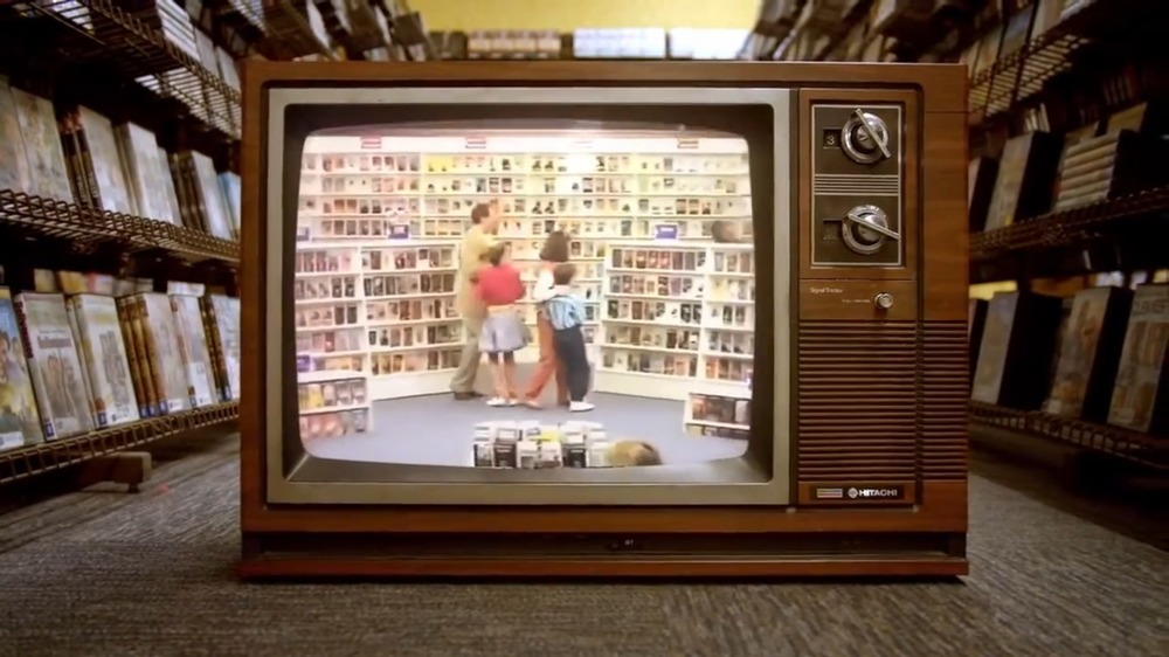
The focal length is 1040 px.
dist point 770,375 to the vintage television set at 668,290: 0.115 m
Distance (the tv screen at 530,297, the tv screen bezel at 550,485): 0.160 m
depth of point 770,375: 0.886 m
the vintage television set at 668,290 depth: 0.882 m
